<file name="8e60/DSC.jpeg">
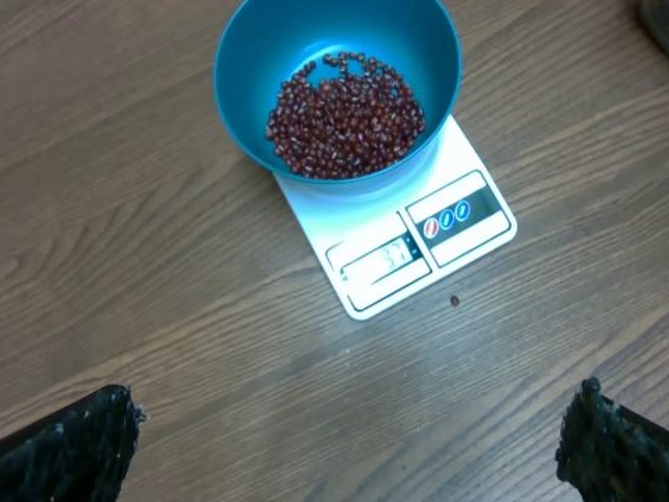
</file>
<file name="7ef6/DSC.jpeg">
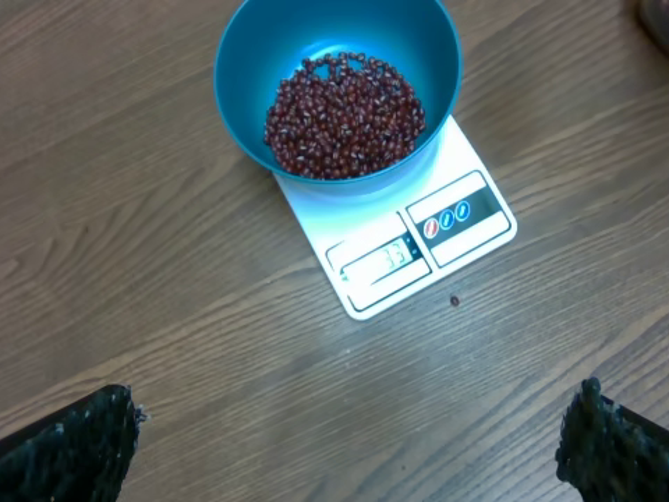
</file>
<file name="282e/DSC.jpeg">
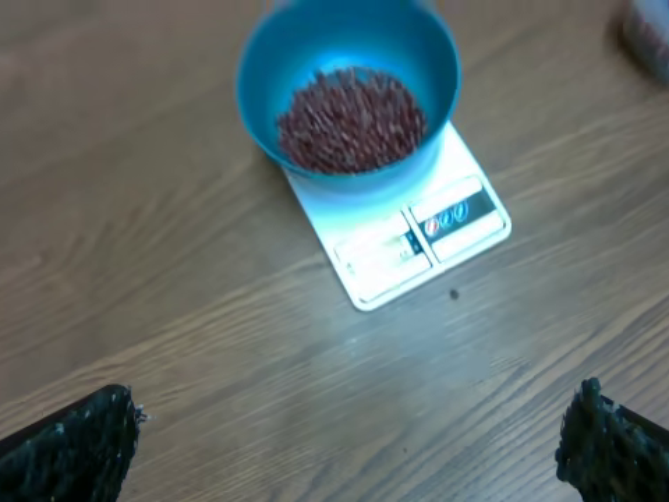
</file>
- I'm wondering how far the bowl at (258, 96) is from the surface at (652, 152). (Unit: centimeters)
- 35.8cm.
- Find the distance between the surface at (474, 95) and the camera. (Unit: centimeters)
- 43.5cm.
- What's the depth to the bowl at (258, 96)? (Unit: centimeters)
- 37.1cm.
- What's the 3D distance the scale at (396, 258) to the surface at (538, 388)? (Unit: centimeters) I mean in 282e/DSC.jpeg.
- 15.8cm.
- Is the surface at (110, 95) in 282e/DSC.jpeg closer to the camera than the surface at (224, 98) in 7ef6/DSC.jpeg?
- No.
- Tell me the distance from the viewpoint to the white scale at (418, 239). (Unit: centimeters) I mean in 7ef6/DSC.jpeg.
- 35.8cm.
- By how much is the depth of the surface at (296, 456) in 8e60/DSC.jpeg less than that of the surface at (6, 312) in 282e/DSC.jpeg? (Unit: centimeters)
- 7.9cm.
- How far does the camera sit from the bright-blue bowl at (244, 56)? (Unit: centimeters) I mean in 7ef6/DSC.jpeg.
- 34.0cm.
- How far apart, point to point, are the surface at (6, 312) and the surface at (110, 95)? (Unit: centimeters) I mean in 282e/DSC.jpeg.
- 23.6cm.
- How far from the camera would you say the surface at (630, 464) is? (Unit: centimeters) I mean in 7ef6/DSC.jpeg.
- 7.3cm.
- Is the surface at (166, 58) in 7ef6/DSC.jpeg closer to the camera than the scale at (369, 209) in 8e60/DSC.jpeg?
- No.
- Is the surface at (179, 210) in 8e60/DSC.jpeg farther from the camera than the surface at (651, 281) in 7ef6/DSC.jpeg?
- Yes.
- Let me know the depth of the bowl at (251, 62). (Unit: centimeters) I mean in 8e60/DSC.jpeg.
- 34.7cm.
